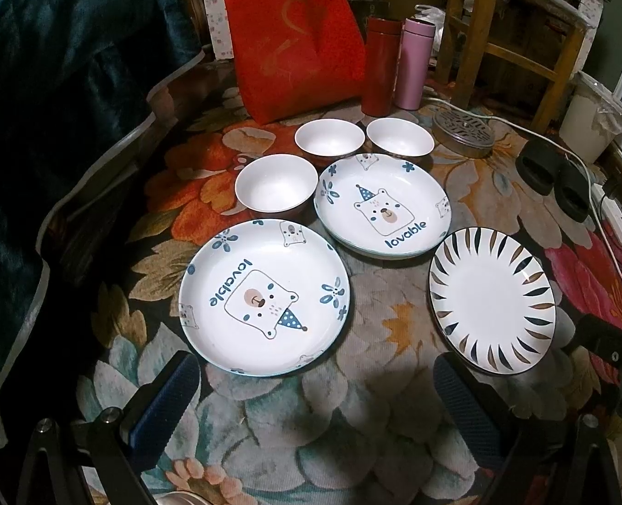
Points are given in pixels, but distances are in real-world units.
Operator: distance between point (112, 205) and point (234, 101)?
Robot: ~37.6 centimeters
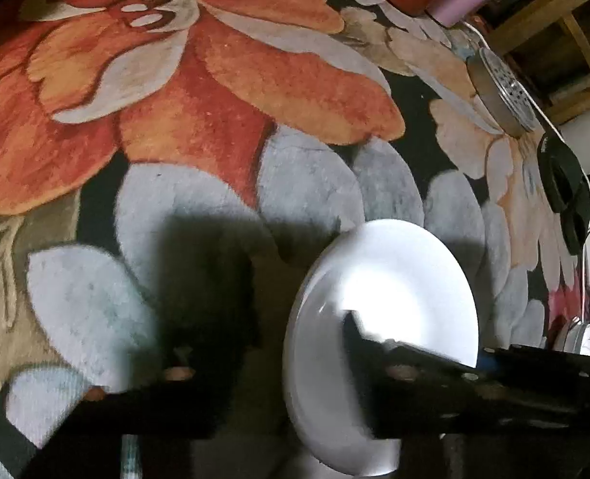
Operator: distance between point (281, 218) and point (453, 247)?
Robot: ~14.0 centimeters
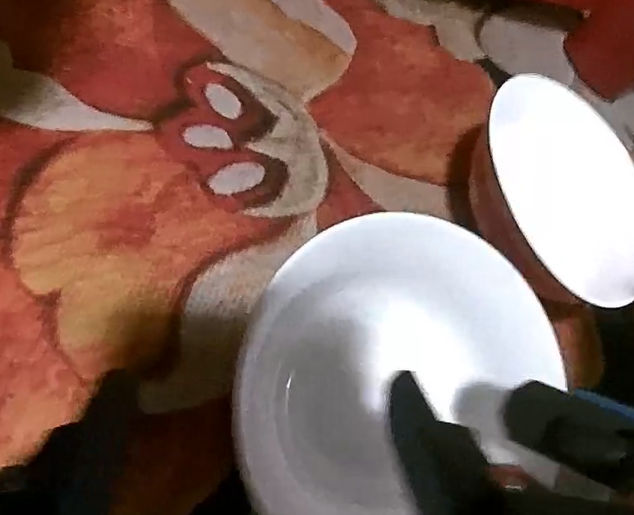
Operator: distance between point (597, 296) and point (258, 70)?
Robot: ~17.2 centimeters
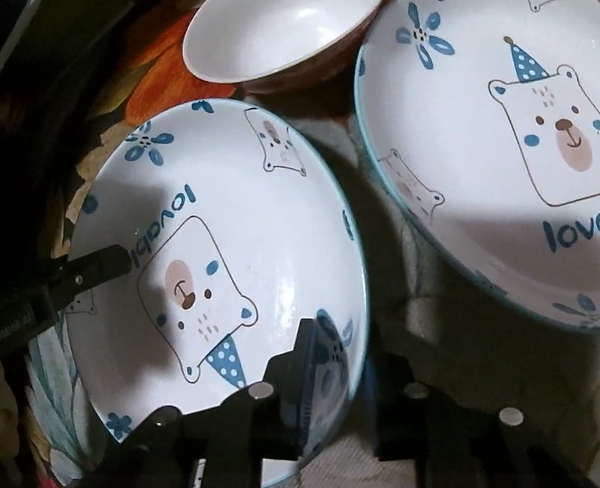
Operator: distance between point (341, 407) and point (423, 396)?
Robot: ~3.2 centimeters
